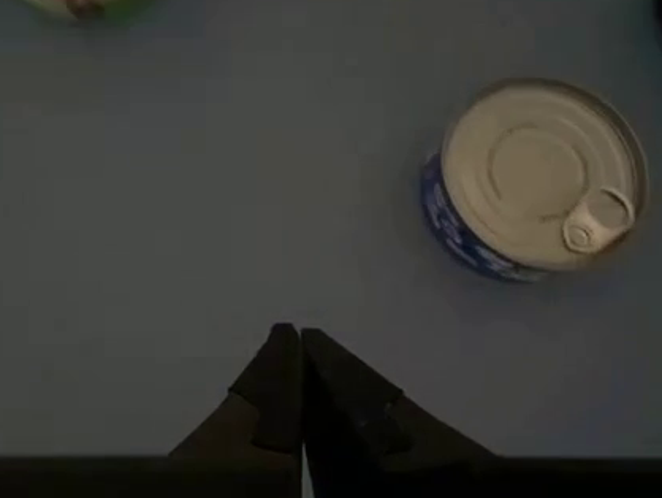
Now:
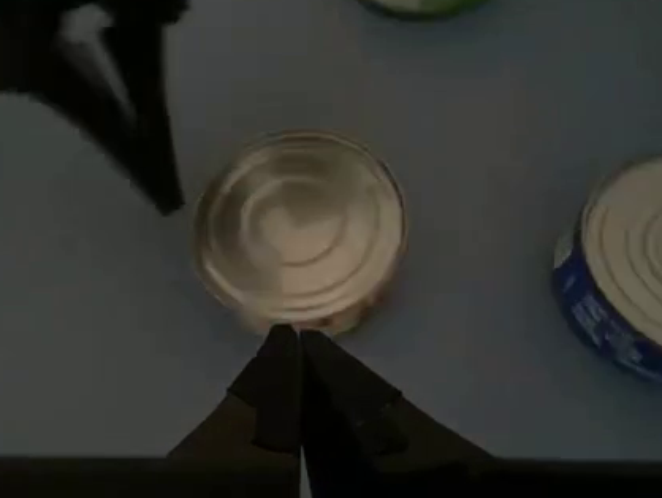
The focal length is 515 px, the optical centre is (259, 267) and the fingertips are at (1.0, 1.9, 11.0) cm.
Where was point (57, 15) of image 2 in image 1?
out of view
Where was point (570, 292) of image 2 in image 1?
[432, 200]
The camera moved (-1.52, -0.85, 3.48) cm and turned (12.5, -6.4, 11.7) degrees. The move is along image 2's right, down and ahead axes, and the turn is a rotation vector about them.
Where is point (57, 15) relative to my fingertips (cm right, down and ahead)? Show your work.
Match in image 1: out of view, so can't triangulate
Depth by eye ≈ 16.5 cm
Right of the camera = (x − centre x) × depth ÷ focal length = (57 − 259) × 16.5 ÷ 515 = -6.5 cm
Down from the camera = (y − centre y) × depth ÷ focal length = (15 − 267) × 16.5 ÷ 515 = -8.1 cm
Offset = (right, down, depth) − fingertips = (-6.5, -8.1, 16.5) − (1.0, 1.9, 11.0) = (-7.5, -10.0, 5.5) cm
If I closed now, would that point be between the fingertips? no
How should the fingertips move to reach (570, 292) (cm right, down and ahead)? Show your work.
Match in image 1: (432, 200)
Lens distortion: small
Corrected for the turn = (432, 200) rotated by (-12.5, 6.4, -11.7) degrees = (490, 271)
Disparity in x = 490 − 570 = -80 px
Pixels from centre = 490 − 259 = 231 px
Depth = (focal length × move right − pixels from centre × move ahead) ÷ disparity = (515 × (-1.52) − 231 × 3.48) ÷ (-80) = (-782.8 − 803.88) ÷ (-80) = -1586.68 ÷ (-80) = 19.8 cm
Right of the camera ≈ 12.1 cm
Down from the camera ≈ 1.0 cm
Offset = (right, down, depth) − fingertips = (12.1, 1.0, 19.8) − (1.0, 1.9, 11.0) = (11.1, -0.9, 8.8) cm
If I closed now, would that point be between the fingertips? no
